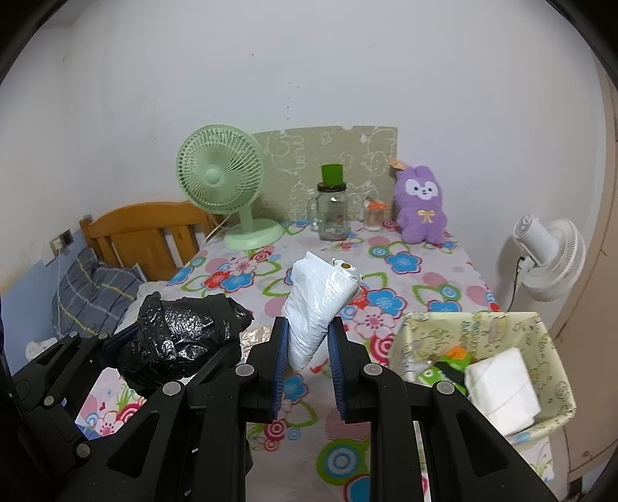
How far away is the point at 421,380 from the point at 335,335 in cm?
16.7

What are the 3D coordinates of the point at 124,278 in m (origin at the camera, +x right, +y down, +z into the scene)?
(-0.794, 0.060, 0.813)

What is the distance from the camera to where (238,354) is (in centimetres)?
12.3

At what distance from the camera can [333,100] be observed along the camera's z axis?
0.530 metres

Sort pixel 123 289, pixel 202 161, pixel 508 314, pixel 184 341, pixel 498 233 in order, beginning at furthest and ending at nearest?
pixel 123 289 > pixel 498 233 > pixel 202 161 > pixel 508 314 > pixel 184 341

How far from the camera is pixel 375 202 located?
59.2 centimetres

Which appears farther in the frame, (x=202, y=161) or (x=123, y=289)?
(x=123, y=289)

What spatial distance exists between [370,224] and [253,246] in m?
0.320

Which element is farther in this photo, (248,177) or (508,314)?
(248,177)

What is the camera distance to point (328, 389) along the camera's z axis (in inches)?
10.56

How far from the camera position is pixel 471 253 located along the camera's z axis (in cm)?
69.3

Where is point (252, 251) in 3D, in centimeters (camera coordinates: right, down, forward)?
(-13.7, -3.3, 59.0)

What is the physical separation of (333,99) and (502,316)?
2.037 feet

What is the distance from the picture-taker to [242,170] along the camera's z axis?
0.459m

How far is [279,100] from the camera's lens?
54.8 cm

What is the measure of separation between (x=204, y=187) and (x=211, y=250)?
0.202m

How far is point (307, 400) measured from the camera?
257 mm
